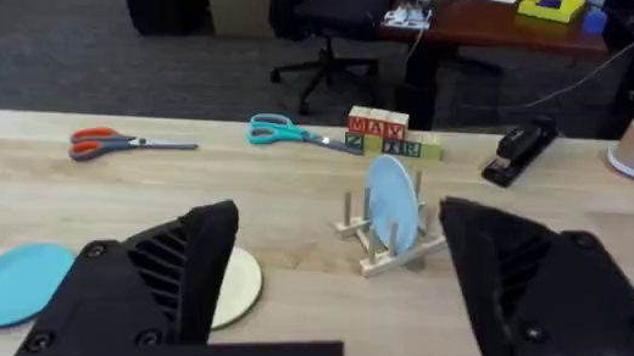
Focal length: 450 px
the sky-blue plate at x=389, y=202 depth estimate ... 21 inches
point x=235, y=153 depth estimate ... 28 inches
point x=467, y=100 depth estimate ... 100 inches
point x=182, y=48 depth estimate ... 128 inches
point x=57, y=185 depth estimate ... 26 inches
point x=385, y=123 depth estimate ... 26 inches
